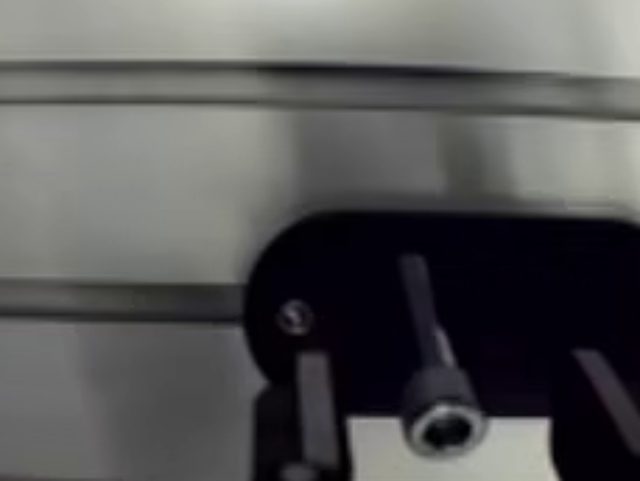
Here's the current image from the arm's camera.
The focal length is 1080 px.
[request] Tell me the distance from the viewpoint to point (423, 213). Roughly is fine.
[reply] about 23 cm
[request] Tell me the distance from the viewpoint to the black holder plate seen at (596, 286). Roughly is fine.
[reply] about 23 cm
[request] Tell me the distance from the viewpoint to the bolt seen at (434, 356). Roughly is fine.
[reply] about 20 cm
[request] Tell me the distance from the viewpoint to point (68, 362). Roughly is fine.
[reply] about 24 cm
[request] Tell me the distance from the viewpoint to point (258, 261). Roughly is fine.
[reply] about 23 cm
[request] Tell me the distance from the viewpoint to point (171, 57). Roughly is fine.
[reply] about 23 cm
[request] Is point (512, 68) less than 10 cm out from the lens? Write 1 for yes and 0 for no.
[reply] 0
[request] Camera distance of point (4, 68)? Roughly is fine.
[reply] about 24 cm
